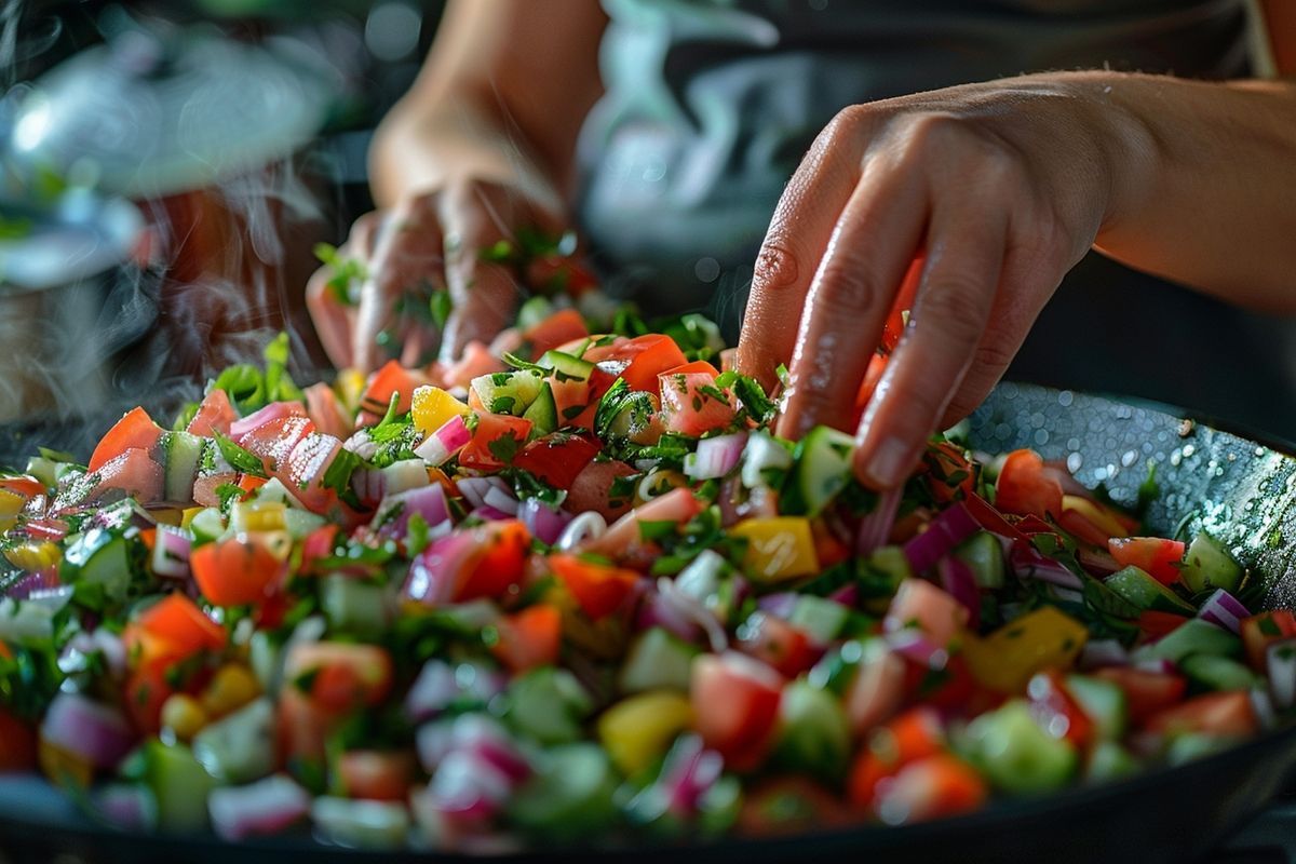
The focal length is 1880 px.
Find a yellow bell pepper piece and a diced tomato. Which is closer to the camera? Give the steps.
Yellow bell pepper piece: at (1024, 649), depth ~ 43.3 cm
Diced tomato: at (734, 706), depth ~ 39.0 cm
Comparison: 39.0 < 43.3
Answer: diced tomato
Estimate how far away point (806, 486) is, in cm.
45.3
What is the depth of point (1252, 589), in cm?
52.6
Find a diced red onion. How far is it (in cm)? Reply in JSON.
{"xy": [257, 807], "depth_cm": 37.7}
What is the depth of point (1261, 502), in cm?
54.5
